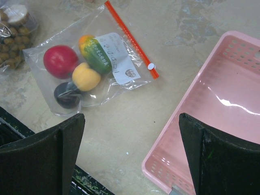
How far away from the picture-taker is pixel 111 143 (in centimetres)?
38.0

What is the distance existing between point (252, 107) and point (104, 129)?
32.5cm

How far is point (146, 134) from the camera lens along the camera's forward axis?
0.36 metres

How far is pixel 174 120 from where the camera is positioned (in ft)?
1.15

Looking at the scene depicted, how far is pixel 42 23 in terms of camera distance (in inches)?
18.44

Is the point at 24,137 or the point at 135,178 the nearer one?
the point at 135,178

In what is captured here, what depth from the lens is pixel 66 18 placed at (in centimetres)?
45.1

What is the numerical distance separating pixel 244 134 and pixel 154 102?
19.2 centimetres

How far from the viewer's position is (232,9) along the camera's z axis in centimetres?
35.4

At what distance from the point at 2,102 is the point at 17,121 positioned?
81 mm

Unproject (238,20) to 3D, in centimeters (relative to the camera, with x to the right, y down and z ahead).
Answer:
(23.4, -17.6, 34.9)

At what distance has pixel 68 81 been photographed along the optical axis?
37.9cm

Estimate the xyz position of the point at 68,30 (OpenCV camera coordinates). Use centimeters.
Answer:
(-18.1, -19.5, 44.5)

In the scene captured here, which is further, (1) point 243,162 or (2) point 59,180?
(2) point 59,180

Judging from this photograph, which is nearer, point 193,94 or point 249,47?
point 249,47

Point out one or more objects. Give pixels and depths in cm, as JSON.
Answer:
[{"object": "brown ball", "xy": [13, 31], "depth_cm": 40.4}, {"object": "bag", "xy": [117, 69], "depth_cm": 36.0}]

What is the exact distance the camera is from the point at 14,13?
0.41m

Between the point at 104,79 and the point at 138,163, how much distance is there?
0.21 metres
